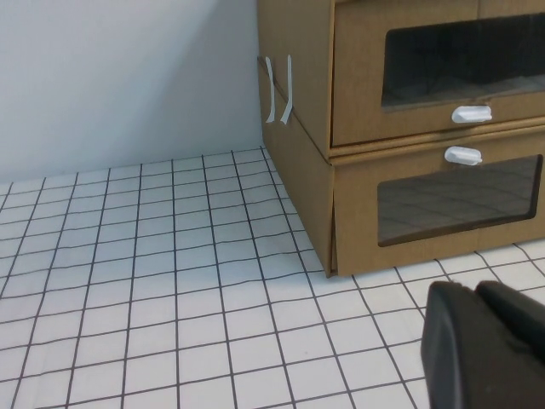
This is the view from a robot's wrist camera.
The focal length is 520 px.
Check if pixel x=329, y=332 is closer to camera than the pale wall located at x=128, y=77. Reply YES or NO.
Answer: YES
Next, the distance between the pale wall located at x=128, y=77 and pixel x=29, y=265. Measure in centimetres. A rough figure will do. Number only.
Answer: 29
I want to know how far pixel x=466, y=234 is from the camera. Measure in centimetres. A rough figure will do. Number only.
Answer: 55
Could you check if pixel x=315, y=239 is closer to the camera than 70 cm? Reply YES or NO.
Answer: YES
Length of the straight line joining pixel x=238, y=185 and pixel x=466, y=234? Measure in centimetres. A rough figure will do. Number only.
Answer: 31
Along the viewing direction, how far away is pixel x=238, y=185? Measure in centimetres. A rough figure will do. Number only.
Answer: 72
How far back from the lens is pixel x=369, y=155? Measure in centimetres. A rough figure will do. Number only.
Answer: 48
